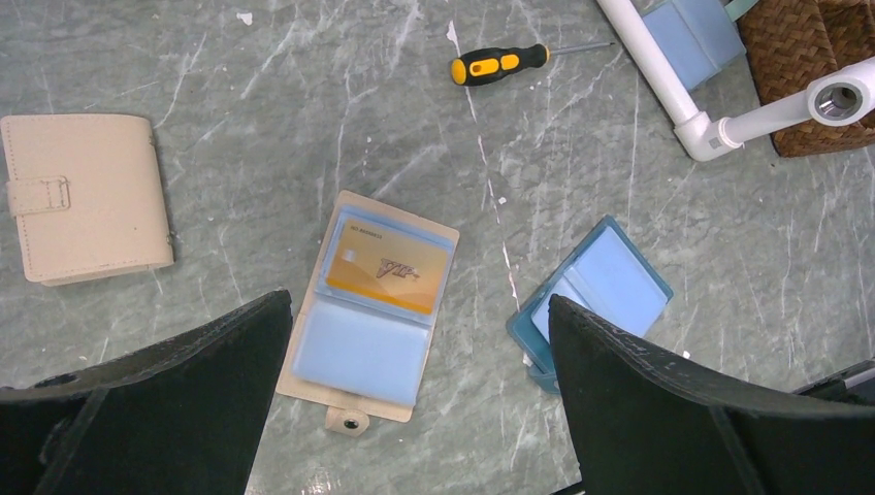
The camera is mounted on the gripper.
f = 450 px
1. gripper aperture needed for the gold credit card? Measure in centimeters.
5.5 cm
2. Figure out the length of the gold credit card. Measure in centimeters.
8.7 cm
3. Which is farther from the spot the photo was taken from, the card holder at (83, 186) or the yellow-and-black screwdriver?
The yellow-and-black screwdriver
